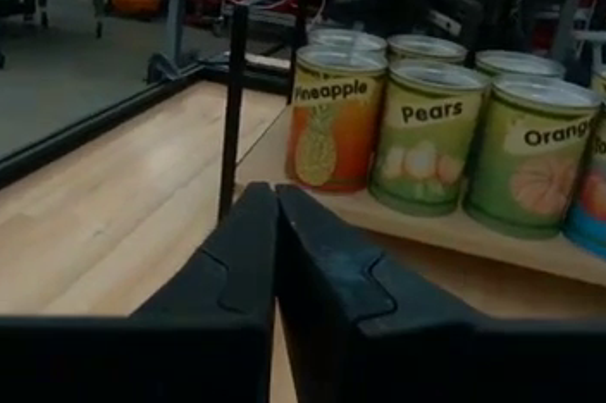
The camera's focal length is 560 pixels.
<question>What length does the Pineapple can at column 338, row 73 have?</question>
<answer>Roughly 110 mm</answer>
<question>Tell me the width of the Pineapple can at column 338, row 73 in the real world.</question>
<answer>Roughly 64 mm</answer>
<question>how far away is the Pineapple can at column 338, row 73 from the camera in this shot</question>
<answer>Roughly 402 mm</answer>
